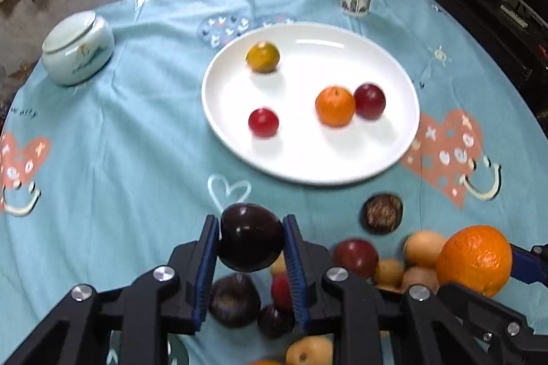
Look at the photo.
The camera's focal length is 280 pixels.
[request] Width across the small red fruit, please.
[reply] 3.1 centimeters
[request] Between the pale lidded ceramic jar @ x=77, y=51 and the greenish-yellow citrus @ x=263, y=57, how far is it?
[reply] 28.3 centimeters
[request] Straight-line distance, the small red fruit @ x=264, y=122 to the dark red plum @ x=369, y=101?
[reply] 11.9 centimeters
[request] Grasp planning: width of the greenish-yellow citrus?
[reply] 4.3 centimeters
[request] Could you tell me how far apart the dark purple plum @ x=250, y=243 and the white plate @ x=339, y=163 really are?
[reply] 18.7 centimeters
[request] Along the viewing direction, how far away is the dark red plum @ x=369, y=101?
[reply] 27.7 centimeters
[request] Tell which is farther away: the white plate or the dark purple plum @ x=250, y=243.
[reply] the white plate
